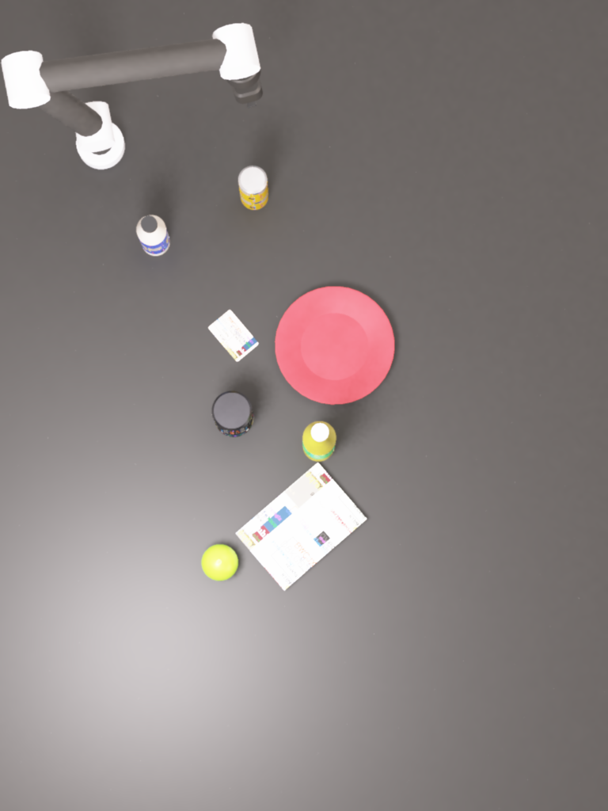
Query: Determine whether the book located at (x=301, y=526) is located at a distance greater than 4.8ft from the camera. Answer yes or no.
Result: yes
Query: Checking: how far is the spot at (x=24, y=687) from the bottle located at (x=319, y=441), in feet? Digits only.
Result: 2.4
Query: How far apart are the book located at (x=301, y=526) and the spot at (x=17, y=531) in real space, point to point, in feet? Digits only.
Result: 1.7
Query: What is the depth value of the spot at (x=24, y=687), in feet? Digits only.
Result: 10.7
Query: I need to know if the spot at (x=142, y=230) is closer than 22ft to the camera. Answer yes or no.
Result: yes
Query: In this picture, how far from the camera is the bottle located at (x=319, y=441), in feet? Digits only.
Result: 10.2
